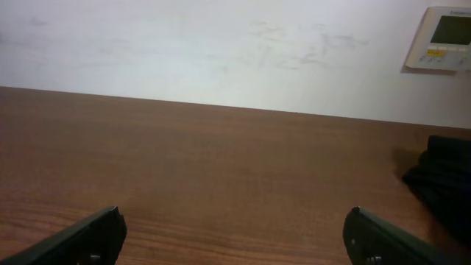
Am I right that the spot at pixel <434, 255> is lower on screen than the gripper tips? Yes.
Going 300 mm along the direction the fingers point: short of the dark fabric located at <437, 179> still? no
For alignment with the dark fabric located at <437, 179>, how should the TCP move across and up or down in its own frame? Move the gripper 12.0 in right and 5.6 in down.
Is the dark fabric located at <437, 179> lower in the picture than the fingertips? No.
